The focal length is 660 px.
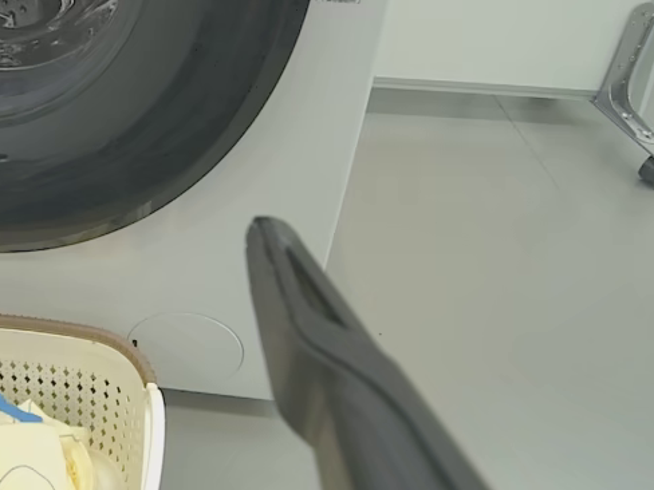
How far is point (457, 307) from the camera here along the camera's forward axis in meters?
0.895

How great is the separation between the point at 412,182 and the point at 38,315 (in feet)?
2.173

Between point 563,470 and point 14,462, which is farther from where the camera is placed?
point 563,470

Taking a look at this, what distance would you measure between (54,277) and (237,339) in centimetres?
17.4

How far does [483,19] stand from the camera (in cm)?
116.7

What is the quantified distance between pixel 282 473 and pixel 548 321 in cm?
40.0

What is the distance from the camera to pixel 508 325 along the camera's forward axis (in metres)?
0.886

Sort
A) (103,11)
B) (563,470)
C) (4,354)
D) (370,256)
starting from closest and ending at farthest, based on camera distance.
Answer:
(103,11)
(4,354)
(563,470)
(370,256)

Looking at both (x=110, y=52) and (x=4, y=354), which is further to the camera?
(x=4, y=354)

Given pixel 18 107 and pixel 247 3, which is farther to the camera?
pixel 18 107

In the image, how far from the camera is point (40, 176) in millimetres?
451

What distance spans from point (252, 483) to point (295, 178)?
0.299 m

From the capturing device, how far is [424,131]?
4.044 feet

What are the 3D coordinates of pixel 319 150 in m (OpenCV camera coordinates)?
(-0.005, -0.068, 0.501)

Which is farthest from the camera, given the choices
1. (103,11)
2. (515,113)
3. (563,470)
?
(515,113)

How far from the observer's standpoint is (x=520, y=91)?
1.271 meters

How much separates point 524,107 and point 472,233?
1.454 feet

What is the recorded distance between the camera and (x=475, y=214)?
41.72 inches

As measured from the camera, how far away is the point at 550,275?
0.977 m

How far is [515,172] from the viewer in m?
1.171

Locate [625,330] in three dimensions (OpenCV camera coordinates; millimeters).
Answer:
(329, 92, 919)

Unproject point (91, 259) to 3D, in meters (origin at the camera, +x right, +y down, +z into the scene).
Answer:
(-0.193, 0.016, 0.546)

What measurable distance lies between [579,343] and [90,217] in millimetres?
620
